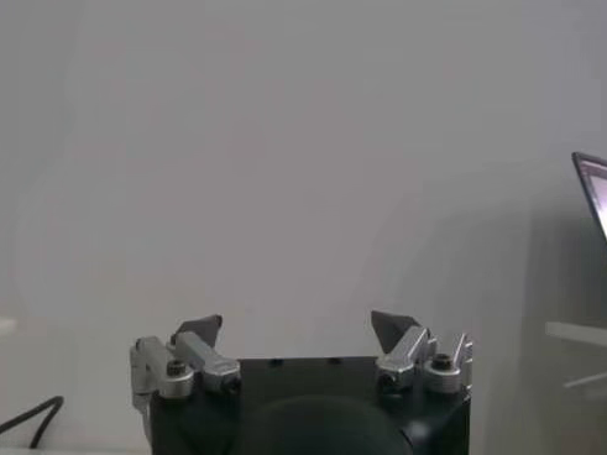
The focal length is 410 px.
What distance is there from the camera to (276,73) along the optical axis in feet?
1.811

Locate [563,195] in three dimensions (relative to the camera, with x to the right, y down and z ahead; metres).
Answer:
(0.428, -0.052, 0.686)

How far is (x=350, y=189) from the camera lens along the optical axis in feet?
1.885

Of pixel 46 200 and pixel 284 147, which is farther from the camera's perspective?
pixel 284 147

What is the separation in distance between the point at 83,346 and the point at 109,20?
1.304 ft

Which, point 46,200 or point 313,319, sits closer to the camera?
point 46,200

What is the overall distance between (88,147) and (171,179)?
0.103 metres

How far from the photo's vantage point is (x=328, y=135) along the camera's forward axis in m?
0.569

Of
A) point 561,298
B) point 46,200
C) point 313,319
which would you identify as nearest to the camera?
point 46,200

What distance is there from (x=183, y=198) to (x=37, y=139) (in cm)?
18.1

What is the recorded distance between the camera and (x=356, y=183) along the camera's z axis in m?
0.578

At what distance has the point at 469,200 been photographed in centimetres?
63.1

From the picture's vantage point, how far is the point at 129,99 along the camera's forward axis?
49.6cm

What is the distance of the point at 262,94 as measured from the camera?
54.6cm

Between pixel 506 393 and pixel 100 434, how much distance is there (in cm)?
57.1

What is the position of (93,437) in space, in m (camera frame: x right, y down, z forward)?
(-0.249, 0.248, 0.464)

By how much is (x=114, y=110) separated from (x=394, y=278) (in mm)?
432

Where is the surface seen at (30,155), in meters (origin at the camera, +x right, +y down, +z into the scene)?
(-0.320, -0.085, 0.463)

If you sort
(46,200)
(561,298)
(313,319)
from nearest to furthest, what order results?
1. (46,200)
2. (313,319)
3. (561,298)

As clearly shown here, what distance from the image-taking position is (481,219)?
635mm

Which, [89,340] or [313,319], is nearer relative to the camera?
[89,340]

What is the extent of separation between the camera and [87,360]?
464 millimetres

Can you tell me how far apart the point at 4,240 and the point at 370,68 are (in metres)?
0.522
